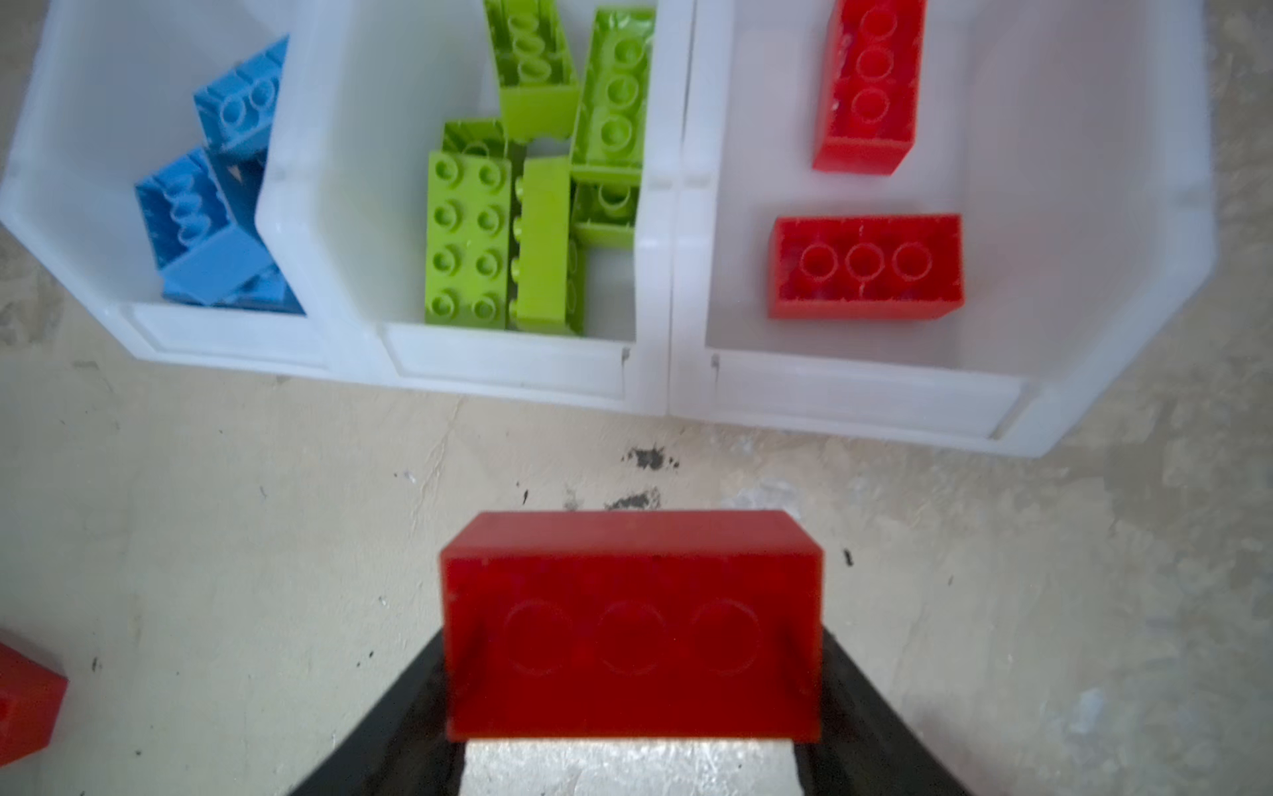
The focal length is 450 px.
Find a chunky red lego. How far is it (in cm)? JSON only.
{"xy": [625, 623], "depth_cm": 7.3}
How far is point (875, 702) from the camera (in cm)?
7.1
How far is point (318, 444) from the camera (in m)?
0.216
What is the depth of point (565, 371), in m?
0.159
